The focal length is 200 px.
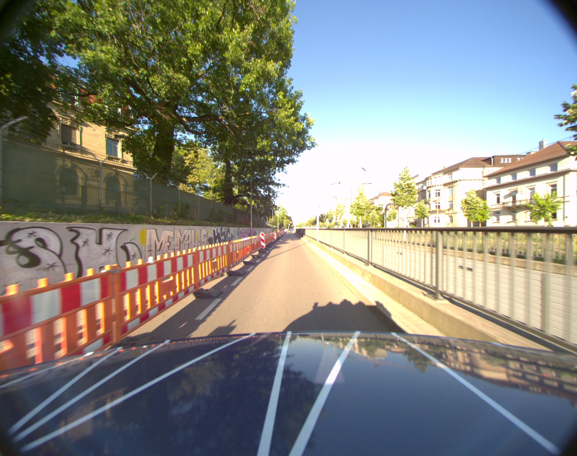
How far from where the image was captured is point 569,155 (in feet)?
19.5

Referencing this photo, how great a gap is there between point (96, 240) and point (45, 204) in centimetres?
204

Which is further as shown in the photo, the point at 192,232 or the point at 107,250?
the point at 192,232

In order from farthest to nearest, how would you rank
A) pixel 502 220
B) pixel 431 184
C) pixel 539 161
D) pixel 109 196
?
pixel 431 184
pixel 502 220
pixel 539 161
pixel 109 196

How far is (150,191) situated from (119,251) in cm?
499

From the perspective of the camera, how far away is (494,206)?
41548 mm

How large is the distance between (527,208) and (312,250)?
4615cm

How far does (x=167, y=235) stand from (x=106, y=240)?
2547 millimetres

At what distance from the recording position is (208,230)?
12.1 metres

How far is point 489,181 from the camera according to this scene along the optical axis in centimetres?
4269

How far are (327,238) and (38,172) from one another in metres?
10.7

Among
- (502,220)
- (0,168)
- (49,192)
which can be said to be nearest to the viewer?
(0,168)

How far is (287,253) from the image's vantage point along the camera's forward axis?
519 inches

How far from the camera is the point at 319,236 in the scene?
47.1 feet

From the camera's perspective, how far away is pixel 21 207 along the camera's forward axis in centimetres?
502

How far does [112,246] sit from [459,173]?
218 ft

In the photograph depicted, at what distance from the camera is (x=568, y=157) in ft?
19.4

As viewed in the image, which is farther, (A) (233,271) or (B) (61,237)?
(A) (233,271)

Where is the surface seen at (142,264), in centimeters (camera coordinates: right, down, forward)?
(-485, 114, 668)

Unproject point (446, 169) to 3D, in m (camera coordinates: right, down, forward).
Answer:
(46.24, -17.85, 59.85)

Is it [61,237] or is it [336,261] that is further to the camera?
[336,261]

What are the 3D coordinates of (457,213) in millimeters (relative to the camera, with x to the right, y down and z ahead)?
(42200, -4256, 51001)

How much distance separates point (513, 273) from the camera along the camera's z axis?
253 inches
